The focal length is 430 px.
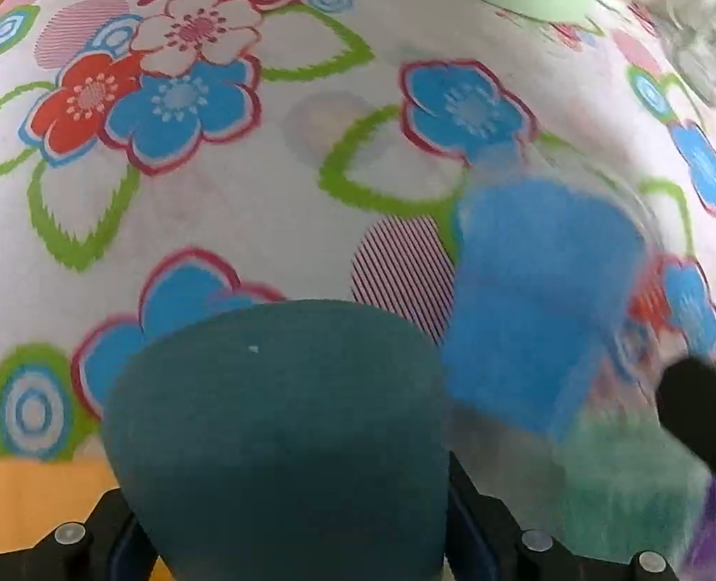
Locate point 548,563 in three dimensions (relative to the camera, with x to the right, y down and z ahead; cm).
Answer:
(3.8, 5.0, 6.4)

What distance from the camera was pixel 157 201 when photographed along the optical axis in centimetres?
16.0

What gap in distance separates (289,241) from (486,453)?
0.375 ft

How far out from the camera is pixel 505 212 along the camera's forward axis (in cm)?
12.7

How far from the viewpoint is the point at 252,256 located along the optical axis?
0.529 feet

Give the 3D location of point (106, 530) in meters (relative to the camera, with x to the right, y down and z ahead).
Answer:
(-0.051, 0.049, 0.067)

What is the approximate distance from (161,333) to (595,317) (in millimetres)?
148

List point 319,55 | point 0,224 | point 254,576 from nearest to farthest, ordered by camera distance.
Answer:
point 254,576 < point 0,224 < point 319,55

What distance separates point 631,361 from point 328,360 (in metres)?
0.18

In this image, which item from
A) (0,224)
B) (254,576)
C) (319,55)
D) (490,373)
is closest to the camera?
(254,576)

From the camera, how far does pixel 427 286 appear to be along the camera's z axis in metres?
0.17

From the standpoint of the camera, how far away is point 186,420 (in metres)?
0.07

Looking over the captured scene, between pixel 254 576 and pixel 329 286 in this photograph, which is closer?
pixel 254 576

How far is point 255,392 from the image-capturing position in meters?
0.07

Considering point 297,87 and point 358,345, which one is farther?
point 297,87

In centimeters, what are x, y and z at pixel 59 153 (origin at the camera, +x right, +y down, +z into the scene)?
(-13.4, -6.9, 15.8)

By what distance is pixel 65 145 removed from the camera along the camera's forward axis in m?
0.16

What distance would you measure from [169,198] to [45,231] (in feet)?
0.19

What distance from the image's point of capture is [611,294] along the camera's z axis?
118 millimetres

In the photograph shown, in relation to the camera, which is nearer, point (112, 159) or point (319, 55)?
point (112, 159)

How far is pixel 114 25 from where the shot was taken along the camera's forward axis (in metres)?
0.18

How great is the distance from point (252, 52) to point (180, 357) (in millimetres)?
179

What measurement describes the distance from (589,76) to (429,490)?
0.28 m
